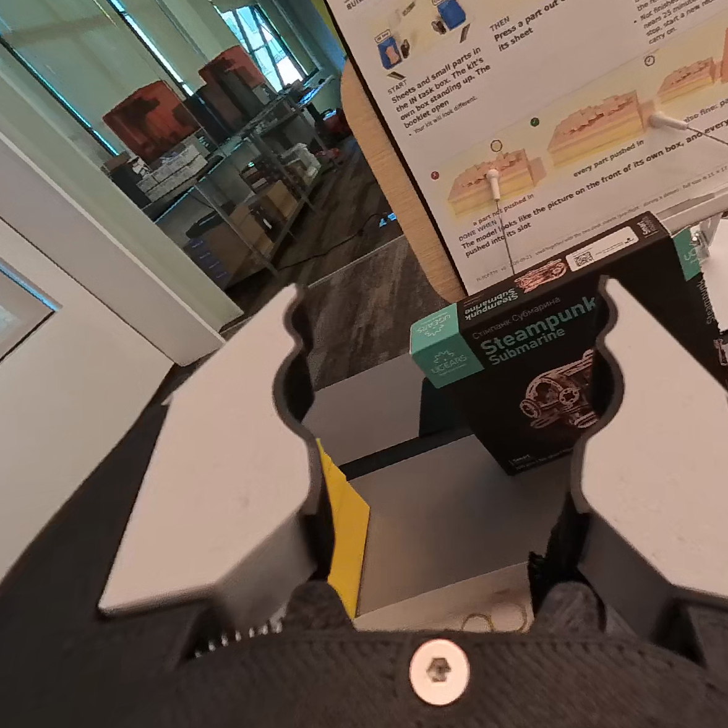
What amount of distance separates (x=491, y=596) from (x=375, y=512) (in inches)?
6.60

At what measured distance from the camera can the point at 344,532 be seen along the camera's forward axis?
469 millimetres

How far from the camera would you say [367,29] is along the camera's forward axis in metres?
0.360

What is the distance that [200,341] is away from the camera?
11.582 ft

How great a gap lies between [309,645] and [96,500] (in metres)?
0.043

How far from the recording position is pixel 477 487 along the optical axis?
17.93 inches

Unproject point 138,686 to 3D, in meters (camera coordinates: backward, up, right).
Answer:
(-0.061, -0.034, -0.022)

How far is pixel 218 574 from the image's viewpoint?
2.74 inches

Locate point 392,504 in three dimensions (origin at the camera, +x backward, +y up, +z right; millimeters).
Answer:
(-508, -138, 36)

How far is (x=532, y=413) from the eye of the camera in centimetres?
38.0

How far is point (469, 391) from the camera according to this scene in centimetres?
36.9

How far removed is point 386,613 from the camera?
1.305ft

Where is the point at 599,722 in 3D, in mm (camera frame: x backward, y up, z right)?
(-46, -34, 23)

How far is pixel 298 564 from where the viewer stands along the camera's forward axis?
0.253 ft
